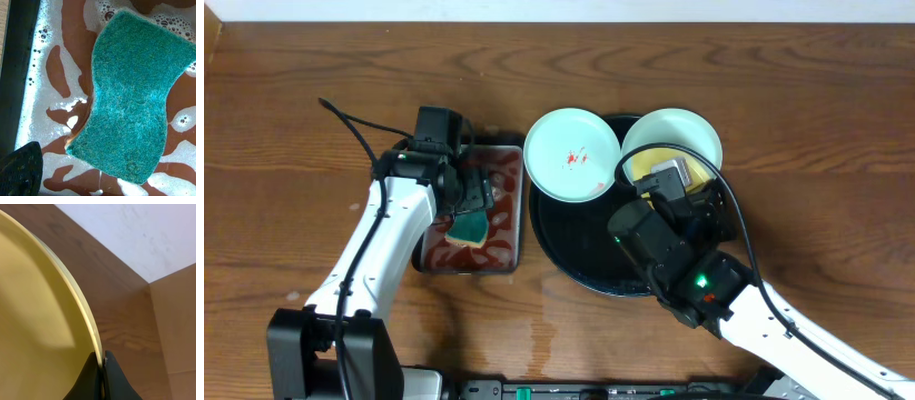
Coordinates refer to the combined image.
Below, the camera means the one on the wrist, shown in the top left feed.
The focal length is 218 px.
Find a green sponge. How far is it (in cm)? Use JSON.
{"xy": [137, 97], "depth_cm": 15.7}
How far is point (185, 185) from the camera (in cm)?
19.5
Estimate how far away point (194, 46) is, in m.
0.152
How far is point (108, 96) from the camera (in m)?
0.158
